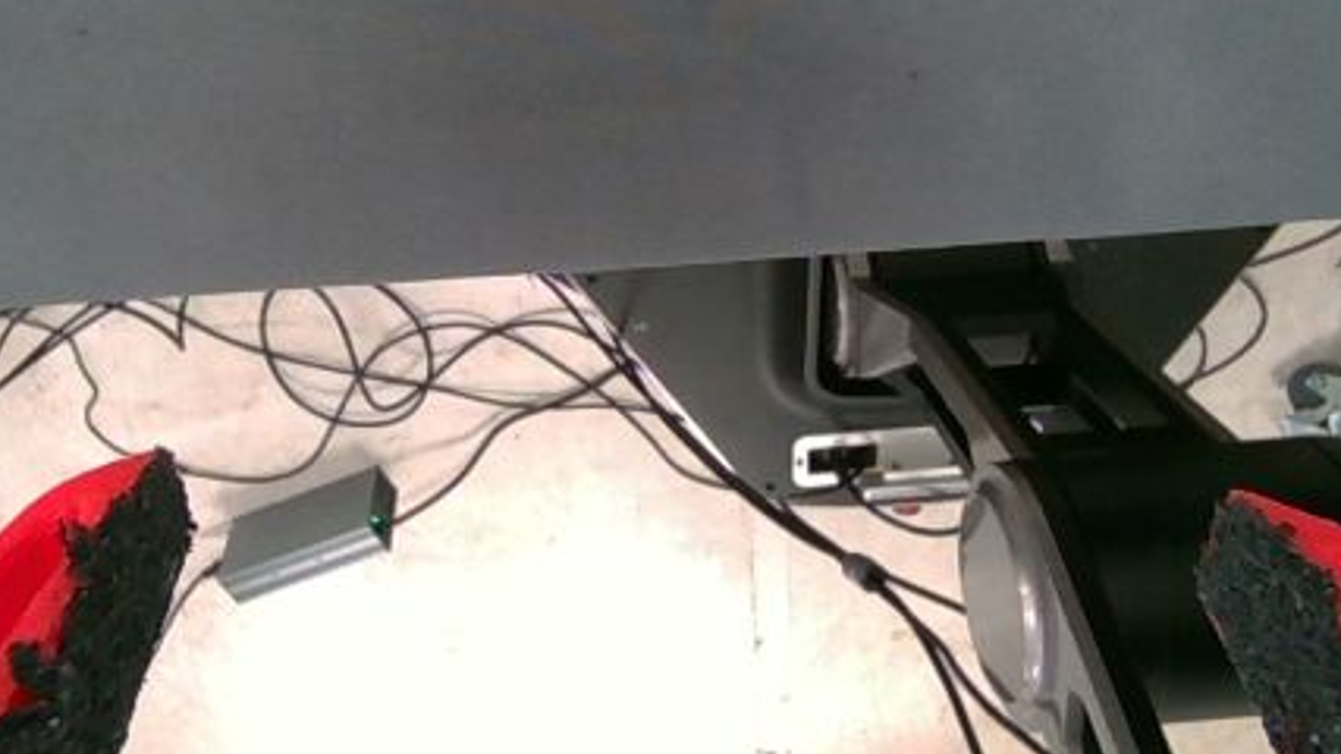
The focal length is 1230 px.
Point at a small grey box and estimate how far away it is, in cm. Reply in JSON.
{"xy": [331, 526], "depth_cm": 140.2}
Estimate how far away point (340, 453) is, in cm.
142.4
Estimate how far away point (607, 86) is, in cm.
23.6
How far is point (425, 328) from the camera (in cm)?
133.1
